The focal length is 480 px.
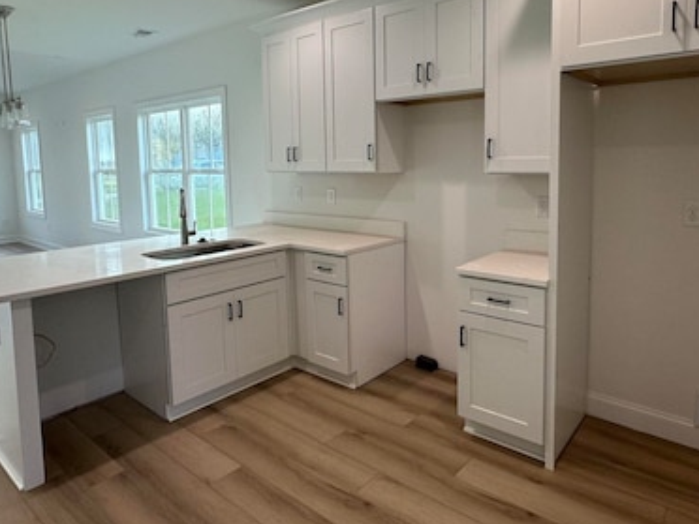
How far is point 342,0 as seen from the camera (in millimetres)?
2862

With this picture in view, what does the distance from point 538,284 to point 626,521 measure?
0.96 meters

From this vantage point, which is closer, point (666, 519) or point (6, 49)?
point (666, 519)

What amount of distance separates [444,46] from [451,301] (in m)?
1.60

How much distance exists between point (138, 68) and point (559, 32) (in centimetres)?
505

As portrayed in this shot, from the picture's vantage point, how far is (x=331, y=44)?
3005 millimetres

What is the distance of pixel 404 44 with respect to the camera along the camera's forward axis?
2.65 meters

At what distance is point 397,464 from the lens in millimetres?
2389

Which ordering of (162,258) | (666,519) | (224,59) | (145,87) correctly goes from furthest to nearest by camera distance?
(145,87) → (224,59) → (162,258) → (666,519)

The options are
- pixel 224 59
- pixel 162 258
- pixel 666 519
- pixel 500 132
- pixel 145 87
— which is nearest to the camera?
pixel 666 519

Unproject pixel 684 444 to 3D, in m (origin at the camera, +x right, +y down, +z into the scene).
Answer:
(1.65, 0.87, 2.38)

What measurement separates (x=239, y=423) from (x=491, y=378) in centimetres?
139

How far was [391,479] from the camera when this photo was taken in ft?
7.51

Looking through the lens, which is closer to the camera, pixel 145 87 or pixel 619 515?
pixel 619 515

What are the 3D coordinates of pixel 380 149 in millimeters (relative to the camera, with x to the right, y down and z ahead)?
(206, -729, 2976)

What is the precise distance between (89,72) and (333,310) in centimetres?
548

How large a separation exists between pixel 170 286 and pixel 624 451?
2.42 metres

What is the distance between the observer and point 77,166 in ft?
23.0

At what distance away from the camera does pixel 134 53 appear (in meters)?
5.41

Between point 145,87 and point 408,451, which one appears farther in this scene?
point 145,87

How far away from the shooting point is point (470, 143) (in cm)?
287

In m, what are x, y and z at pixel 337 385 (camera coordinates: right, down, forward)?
(-0.06, 0.76, 3.18)

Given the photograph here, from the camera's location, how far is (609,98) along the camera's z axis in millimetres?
2281
